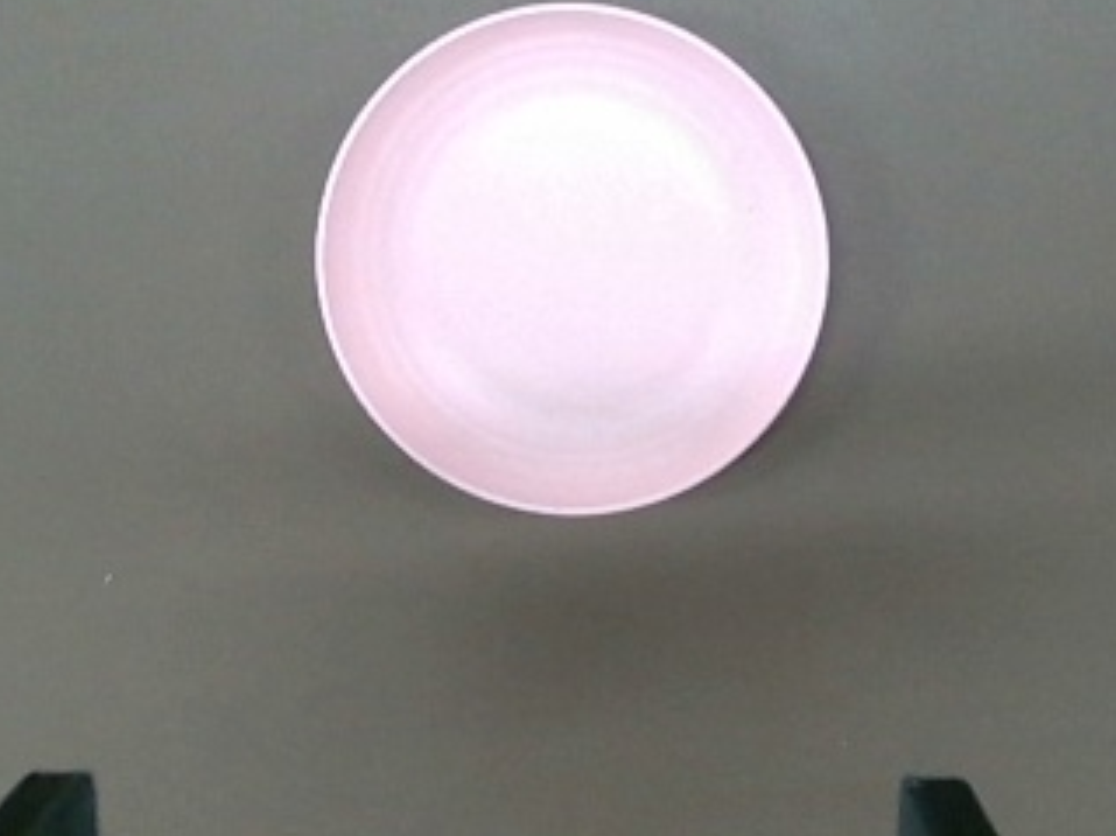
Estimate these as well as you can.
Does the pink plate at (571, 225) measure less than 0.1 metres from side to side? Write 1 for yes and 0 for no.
0
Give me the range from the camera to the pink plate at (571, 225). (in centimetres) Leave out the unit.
53.7
